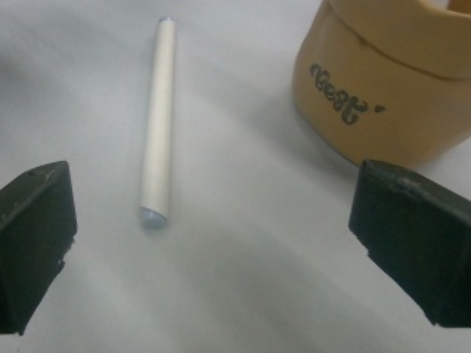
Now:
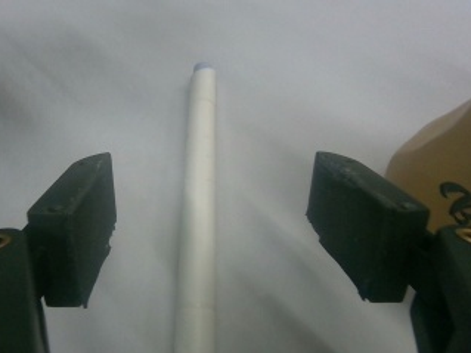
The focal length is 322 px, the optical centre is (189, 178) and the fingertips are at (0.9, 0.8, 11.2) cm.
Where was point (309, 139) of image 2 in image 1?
[259, 75]
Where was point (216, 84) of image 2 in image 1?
[175, 33]
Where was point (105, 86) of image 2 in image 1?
[89, 46]
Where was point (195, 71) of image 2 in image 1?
[159, 24]
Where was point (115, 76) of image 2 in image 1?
[97, 37]
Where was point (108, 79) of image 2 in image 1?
[92, 41]
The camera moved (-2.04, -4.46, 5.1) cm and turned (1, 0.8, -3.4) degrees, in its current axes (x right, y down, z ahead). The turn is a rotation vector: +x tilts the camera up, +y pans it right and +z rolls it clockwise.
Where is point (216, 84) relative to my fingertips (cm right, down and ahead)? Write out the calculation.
Same point in image 1: (175, 33)
Lens distortion: small
With the camera's turn undone = (175, 33) rotated by (-1, -0.8, 3.4) degrees = (179, 39)
Parallax in y = 39 − 84 = -45 px
Pixels from centre = 39 − 178 = -139 px
Depth = (focal length × move down − pixels from centre × move ahead) / parallax = (322 × (-4.46) − (-139) × 5.1) / (-45) = (-1436.12 − (-708.9)) / (-45) = -727.22 / (-45) = 16.2 cm
Right of the camera = (x − centre x) × depth / focal length = (216 − 189) × 16.2 / 322 = 1.4 cm
Down from the camera = (y − centre y) × depth / focal length = (84 − 178) × 16.2 / 322 = -4.7 cm
Offset = (right, down, depth) − fingertips = (1.4, -4.7, 16.2) − (0.9, 0.8, 11.2) = (0.5, -5.5, 5.0) cm
Between the fingers? no
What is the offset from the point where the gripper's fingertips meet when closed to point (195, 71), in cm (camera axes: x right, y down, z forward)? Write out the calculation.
Same point in image 1: (159, 24)
Lens distortion: small
With the camera's turn undone = (159, 24) rotated by (-1, -0.8, 3.4) degrees = (164, 29)
Parallax in y = 29 − 71 = -42 px
Pixels from centre = 29 − 178 = -149 px
Depth = (focal length × move down − pixels from centre × move ahead) / parallax = (322 × (-4.46) − (-149) × 5.1) / (-42) = (-1436.12 − (-759.9)) / (-42) = -676.22 / (-42) = 16.1 cm
Right of the camera = (x − centre x) × depth / focal length = (195 − 189) × 16.1 / 322 = 0.3 cm
Down from the camera = (y − centre y) × depth / focal length = (71 − 178) × 16.1 / 322 = -5.4 cm
Offset = (right, down, depth) − fingertips = (0.3, -5.4, 16.1) − (0.9, 0.8, 11.2) = (-0.6, -6.2, 4.9) cm
Between the fingers? no
